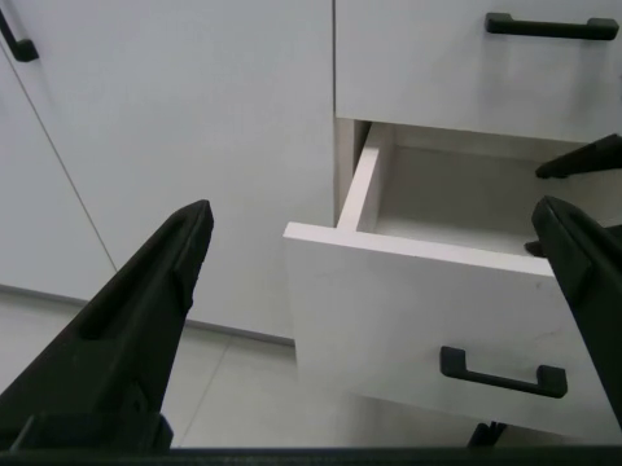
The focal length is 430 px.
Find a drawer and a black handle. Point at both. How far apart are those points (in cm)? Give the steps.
Drawer: pixel (417, 280), depth ~ 33.9 cm
Black handle: pixel (599, 30), depth ~ 33.7 cm
Offset in the image plane ~ 24.7 cm
Depth offset = 33.9 - 33.7 = 0.2 cm
Distance = sqrt(offset in the image plane**2 + depth offset**2) = sqrt(24.7**2 + 0.2**2) = 24.7 cm
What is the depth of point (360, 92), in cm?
42.6
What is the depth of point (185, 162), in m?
0.522
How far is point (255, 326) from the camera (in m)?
0.712
